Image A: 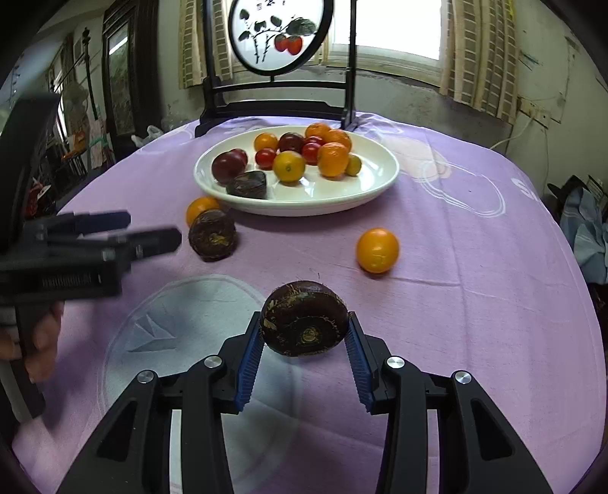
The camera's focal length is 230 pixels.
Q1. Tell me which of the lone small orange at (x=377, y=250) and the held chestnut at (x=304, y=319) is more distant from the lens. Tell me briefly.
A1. The lone small orange is further away.

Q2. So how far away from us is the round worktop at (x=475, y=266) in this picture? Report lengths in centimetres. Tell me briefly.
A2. Around 18.2 centimetres.

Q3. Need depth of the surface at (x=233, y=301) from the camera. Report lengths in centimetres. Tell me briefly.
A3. I'd estimate 16.4 centimetres.

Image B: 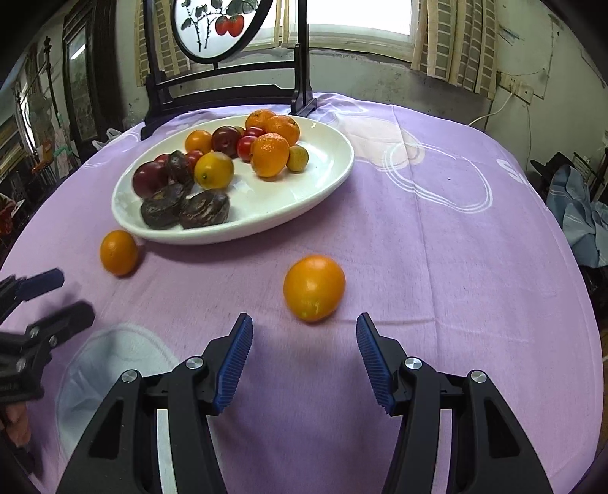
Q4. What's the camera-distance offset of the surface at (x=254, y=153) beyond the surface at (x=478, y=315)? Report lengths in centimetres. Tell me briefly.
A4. Something like 6.9 centimetres.

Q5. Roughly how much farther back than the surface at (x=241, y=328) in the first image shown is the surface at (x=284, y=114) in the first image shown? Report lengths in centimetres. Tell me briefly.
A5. by 28.7 centimetres

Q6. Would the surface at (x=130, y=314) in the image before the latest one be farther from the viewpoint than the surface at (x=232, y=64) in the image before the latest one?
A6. No

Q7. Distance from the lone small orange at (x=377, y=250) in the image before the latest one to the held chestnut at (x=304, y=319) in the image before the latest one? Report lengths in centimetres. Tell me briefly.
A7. Close to 9.2 centimetres.

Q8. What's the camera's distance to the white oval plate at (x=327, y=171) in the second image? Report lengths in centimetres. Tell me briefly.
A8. 21.8 centimetres.

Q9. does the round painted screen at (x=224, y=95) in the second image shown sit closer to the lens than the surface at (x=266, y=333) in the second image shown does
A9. No

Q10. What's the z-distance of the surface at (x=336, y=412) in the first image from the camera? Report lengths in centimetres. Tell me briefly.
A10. Estimated at 11.2 centimetres.

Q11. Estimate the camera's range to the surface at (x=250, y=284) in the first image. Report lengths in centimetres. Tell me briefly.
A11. 17.5 centimetres.

